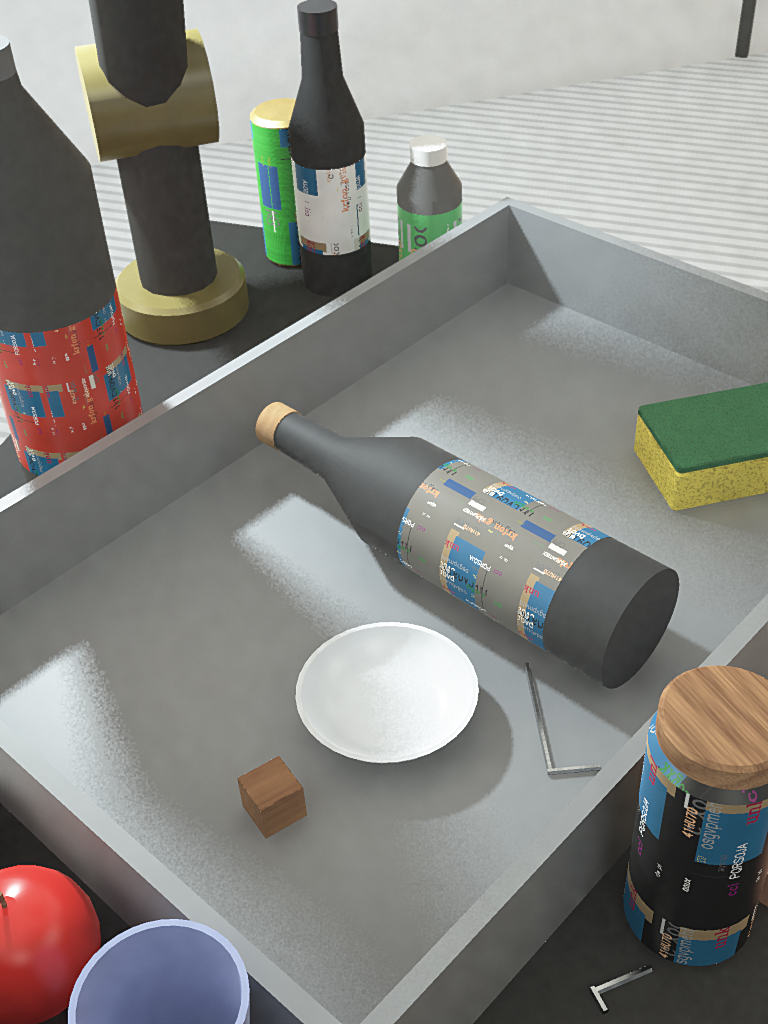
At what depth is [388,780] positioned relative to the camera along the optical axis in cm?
67.9

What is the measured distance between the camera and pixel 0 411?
7.730 ft

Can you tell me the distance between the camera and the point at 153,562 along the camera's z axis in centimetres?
81.7

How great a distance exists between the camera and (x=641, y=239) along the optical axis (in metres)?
2.733

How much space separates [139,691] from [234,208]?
92.21 inches

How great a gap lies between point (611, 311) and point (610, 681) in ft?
1.281

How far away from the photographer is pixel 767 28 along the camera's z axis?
3.428 m

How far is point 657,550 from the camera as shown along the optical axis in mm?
805

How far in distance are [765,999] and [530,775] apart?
0.161 m

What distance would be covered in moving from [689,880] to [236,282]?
63.7 cm

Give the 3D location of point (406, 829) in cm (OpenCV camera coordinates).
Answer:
(1.2, 16.6, 65.5)

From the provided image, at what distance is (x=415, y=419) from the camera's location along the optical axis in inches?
36.25

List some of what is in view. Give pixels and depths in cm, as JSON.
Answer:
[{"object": "bowl", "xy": [387, 692], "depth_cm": 72.1}, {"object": "bottle", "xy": [328, 161], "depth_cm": 97.8}]

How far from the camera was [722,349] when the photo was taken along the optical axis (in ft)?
3.075

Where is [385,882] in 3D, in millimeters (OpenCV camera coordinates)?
(1, 187, 632)

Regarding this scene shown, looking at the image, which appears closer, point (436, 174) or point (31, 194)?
point (31, 194)

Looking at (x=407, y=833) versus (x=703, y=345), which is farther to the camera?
(x=703, y=345)
